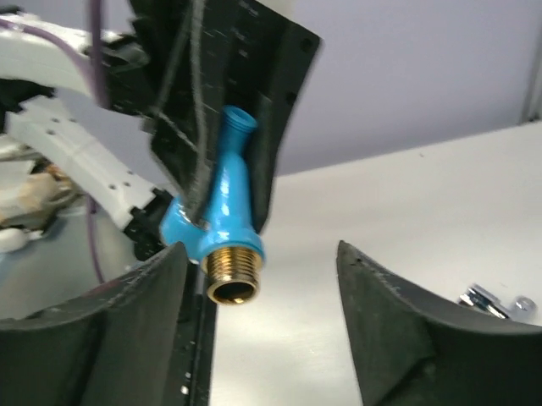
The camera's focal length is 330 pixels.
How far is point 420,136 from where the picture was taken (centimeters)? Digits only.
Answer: 77.4
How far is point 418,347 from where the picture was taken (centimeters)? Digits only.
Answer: 7.0
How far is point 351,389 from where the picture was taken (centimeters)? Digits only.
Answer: 36.3
